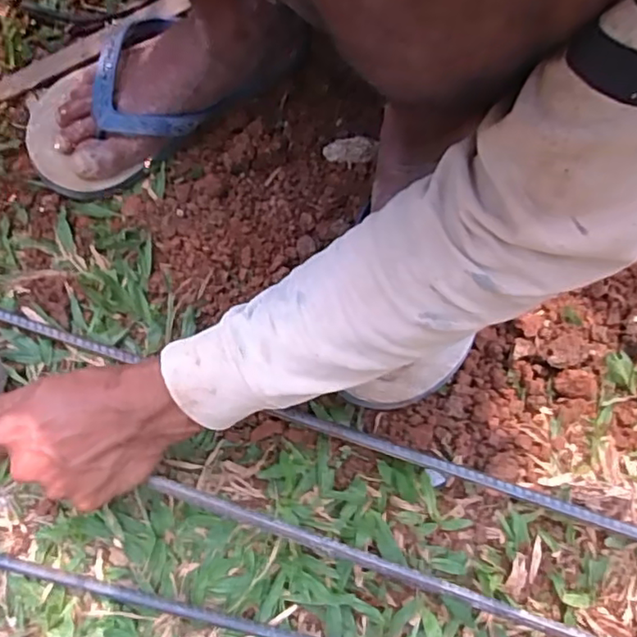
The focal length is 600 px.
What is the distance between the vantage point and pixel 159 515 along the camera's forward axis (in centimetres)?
41.9

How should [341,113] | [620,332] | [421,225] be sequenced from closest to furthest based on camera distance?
[421,225]
[620,332]
[341,113]

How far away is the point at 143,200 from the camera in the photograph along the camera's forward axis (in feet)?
1.75

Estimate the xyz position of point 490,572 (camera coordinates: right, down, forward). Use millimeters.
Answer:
(123, 184, 403)

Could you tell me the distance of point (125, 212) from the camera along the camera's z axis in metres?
0.53

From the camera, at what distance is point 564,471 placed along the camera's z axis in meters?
0.44

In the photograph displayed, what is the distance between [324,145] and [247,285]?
154mm

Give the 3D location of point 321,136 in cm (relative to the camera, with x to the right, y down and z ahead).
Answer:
(0.2, -15.4, 56.5)

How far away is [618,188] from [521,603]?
29.8cm

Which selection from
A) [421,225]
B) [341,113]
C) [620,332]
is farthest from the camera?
[341,113]

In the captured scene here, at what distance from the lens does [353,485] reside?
430 mm

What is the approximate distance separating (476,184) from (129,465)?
0.26 m

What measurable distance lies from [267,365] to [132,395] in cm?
8.9

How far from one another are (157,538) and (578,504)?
0.31m

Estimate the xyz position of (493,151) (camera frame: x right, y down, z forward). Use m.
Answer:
(0.074, -0.067, 0.272)

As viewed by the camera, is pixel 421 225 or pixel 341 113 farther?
pixel 341 113

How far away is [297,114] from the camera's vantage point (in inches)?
22.50

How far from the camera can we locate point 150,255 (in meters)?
0.50

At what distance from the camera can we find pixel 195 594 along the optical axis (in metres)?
0.40

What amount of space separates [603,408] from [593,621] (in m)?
0.16

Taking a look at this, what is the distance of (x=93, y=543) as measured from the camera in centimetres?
41.2
